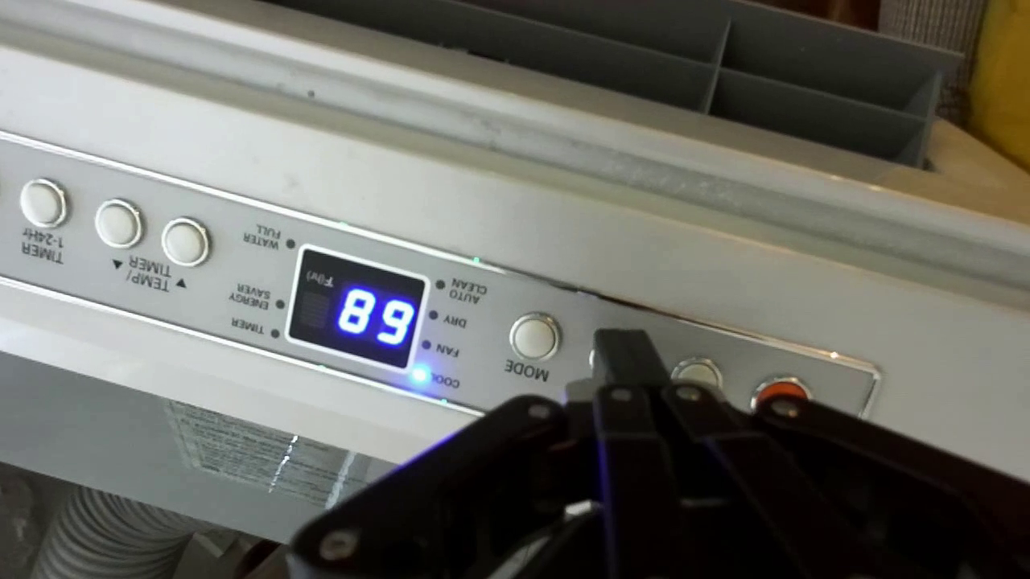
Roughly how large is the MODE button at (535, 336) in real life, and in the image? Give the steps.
Real size ~ 1.5 cm
Opposite edges: (510, 336), (559, 336)
Size in pixels = 559 - 510 = 49 px
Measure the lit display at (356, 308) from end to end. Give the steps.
Real size ~ 4.1 cm
Opposite edges: (294, 293), (418, 323)
Size in pixels = sqrt((418 - 294)**2 + (323 - 293)**2) = 128 px
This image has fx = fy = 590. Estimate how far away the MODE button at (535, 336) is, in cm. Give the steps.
Distance = focal length * real size / size in pixels = 590 * 1.5 / 49 = 18.1 cm
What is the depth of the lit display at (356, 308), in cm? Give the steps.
Distance = focal length * real size / size in pixels = 590 * 4.1 / 128 = 18.9 cm
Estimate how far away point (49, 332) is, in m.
0.199
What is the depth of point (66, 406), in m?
0.261
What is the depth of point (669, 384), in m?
0.134
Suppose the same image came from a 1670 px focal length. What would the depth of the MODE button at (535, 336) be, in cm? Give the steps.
Distance = focal length * real size / size in pixels = 1670 * 1.5 / 49 = 51.1 cm
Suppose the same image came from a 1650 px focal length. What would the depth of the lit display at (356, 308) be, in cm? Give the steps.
Distance = focal length * real size / size in pixels = 1650 * 4.1 / 128 = 52.9 cm
